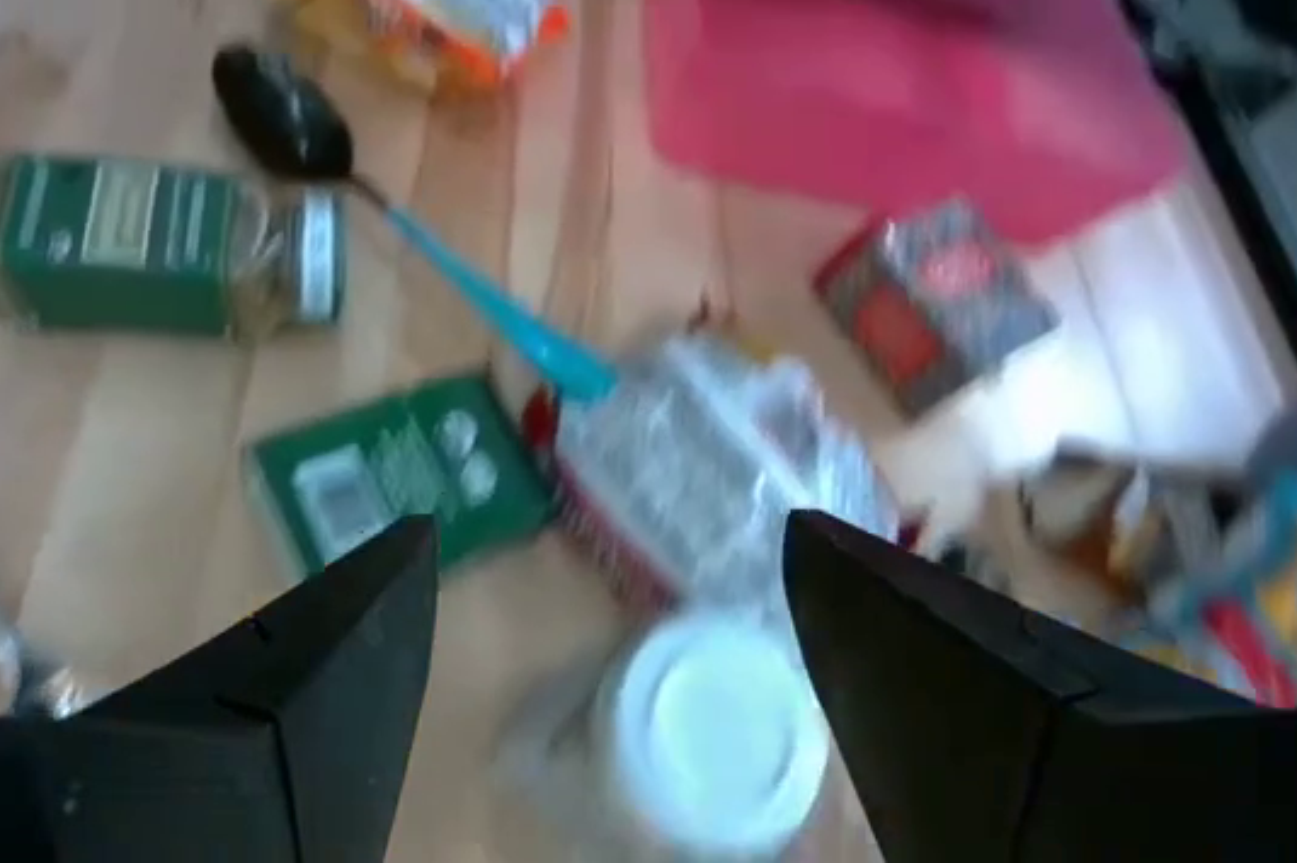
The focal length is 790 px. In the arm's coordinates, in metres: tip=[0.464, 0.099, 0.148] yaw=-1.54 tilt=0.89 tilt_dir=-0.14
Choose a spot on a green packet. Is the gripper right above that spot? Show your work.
Green packet: at (389, 476)
Where the gripper would land: (481, 724)
Offset right in the image ≈ -0.036 m
Offset up in the image ≈ 0.064 m
Image right, in the arm's axes = (cos(yaw), sin(yaw)) = (cos(-1.54), sin(-1.54)) = (0.031, -1.000)
Image up, in the arm's axes = (-sin(yaw), cos(yaw)) = (1.000, 0.031)
Move = offset right * image right + offset up * image up = -0.036 * (0.031, -1.000) + 0.064 * (1.000, 0.031) = (0.063, 0.038) m
Target = tip + move = (0.464, 0.099) + (0.063, 0.038) = (0.527, 0.137) m
Distance to move = sqrt(0.063^2 + 0.038^2) = 0.074 m
Lined up (within 0.02 m)? 0.074 >= 0.02, so no
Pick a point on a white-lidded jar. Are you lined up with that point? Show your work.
White-lidded jar: at (716, 716)
Where the gripper would land: (481, 724)
Offset right in the image ≈ 0.033 m
Offset up in the image ≈ -0.012 m
Image right, in the arm's axes = (cos(yaw), sin(yaw)) = (cos(-1.54), sin(-1.54)) = (0.031, -1.000)
Image up, in the arm's axes = (-sin(yaw), cos(yaw)) = (1.000, 0.031)
Move = offset right * image right + offset up * image up = 0.033 * (0.031, -1.000) + (-0.012) * (1.000, 0.031) = (-0.011, -0.033) m
Target = tip + move = (0.464, 0.099) + (-0.011, -0.033) = (0.453, 0.066) m
Distance to move = sqrt((-0.011)^2 + (-0.033)^2) = 0.035 m
Lined up (within 0.02 m)? 0.035 >= 0.02, so no
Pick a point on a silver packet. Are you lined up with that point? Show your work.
Silver packet: at (716, 486)
Where the gripper would land: (481, 724)
Offset right in the image ≈ 0.068 m
Offset up in the image ≈ 0.071 m
Image right, in the arm's axes = (cos(yaw), sin(yaw)) = (cos(-1.54), sin(-1.54)) = (0.031, -1.000)
Image up, in the arm's axes = (-sin(yaw), cos(yaw)) = (1.000, 0.031)
Move = offset right * image right + offset up * image up = 0.068 * (0.031, -1.000) + 0.071 * (1.000, 0.031) = (0.073, -0.066) m
Target = tip + move = (0.464, 0.099) + (0.073, -0.066) = (0.537, 0.033) m
Distance to move = sqrt(0.073^2 + (-0.066)^2) = 0.098 m
Lined up (within 0.02 m)? 0.098 >= 0.02, so no
